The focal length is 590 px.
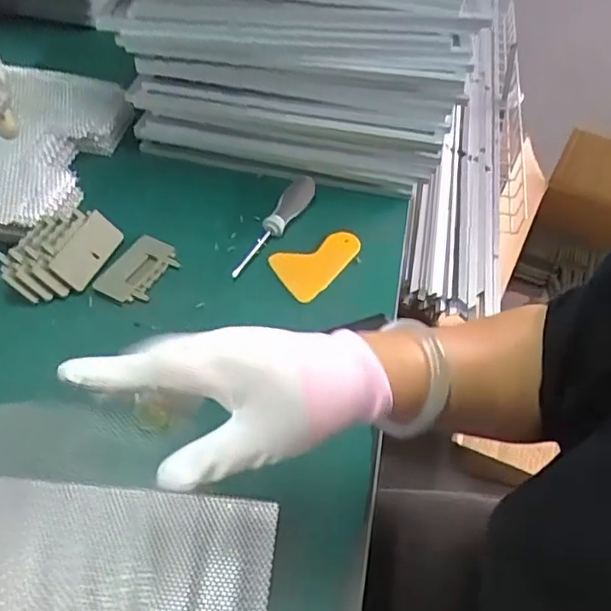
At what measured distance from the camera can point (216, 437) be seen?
0.325 m

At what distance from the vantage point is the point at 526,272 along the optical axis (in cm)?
129.0

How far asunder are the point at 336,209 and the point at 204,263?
0.175 m

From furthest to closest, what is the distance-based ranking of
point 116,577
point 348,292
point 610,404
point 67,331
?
1. point 348,292
2. point 67,331
3. point 116,577
4. point 610,404

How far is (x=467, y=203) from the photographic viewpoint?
3.498 ft

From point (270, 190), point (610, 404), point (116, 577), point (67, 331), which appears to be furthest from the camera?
point (270, 190)

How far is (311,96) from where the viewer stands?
615 mm

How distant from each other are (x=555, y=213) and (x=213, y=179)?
0.796m

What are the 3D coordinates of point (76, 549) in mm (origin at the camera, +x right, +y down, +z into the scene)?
(-172, 184, 442)

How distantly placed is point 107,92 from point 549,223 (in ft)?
2.974

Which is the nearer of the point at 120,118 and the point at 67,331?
the point at 67,331

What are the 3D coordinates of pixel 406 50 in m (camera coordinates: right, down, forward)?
(0.097, -0.245, 0.571)

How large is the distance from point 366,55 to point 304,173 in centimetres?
15.4

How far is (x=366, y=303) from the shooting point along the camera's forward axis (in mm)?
662

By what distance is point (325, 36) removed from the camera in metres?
0.567

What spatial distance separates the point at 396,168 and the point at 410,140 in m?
0.040

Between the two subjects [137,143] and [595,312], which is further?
[137,143]

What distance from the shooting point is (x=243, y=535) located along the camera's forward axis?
443mm

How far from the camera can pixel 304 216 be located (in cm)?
68.0

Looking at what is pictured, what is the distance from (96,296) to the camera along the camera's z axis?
1.913 feet

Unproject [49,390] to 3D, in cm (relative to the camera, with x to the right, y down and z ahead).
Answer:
(-23.4, 7.8, 54.0)

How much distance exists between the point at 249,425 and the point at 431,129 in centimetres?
41.3

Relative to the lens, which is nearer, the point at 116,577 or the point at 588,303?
the point at 588,303
